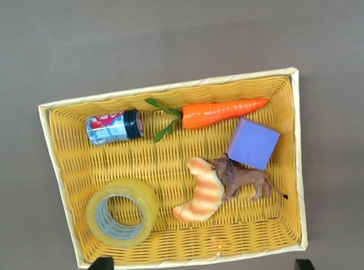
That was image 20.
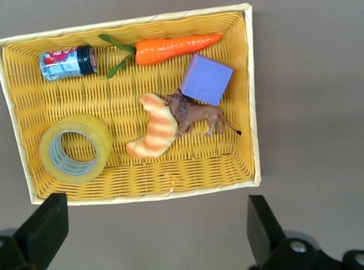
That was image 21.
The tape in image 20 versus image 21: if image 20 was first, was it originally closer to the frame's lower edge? yes
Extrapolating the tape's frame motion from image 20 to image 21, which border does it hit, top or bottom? top
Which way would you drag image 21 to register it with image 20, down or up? down
